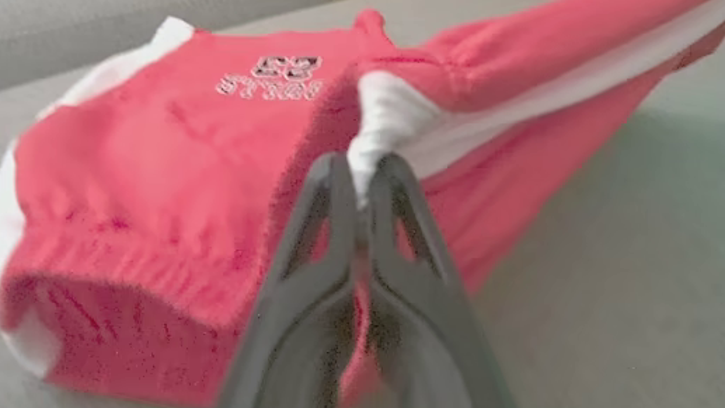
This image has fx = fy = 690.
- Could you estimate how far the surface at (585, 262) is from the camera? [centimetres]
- 27.8 cm
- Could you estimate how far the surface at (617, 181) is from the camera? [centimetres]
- 32.8 cm
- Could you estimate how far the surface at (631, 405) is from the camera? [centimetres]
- 23.2 cm
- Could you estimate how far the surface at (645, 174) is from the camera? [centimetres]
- 33.7 cm
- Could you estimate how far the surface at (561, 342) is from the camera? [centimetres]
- 24.6 cm
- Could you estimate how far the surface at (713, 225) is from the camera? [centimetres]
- 31.5 cm
